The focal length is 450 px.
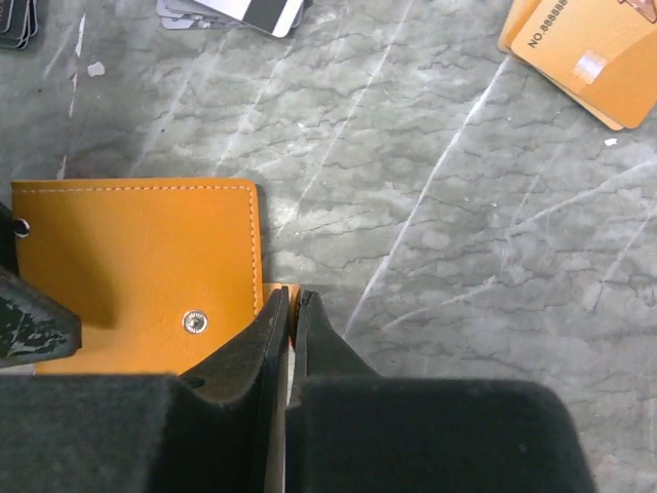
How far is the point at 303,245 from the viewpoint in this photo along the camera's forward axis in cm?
17.4

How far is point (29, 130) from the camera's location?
17.8 centimetres

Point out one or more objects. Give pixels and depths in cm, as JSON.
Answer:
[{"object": "orange card holder", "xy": [137, 257], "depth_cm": 15.7}]

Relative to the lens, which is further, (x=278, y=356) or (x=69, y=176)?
(x=69, y=176)

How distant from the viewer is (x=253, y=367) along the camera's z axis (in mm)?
82

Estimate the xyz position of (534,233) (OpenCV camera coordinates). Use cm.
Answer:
(7.7, -0.5, 16.9)

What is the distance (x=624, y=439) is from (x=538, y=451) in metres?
0.179

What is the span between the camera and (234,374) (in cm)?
7.8

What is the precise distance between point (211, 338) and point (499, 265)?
0.362 feet

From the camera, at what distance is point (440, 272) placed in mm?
171

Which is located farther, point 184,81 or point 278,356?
point 184,81

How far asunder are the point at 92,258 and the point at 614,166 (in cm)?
19.3

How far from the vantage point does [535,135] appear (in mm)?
169

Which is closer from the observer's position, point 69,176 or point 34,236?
point 34,236

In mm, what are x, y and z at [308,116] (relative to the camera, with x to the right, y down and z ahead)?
(-8, -50, 173)

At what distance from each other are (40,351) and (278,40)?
0.138m

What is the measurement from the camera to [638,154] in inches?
6.58

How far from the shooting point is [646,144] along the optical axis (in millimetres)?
167
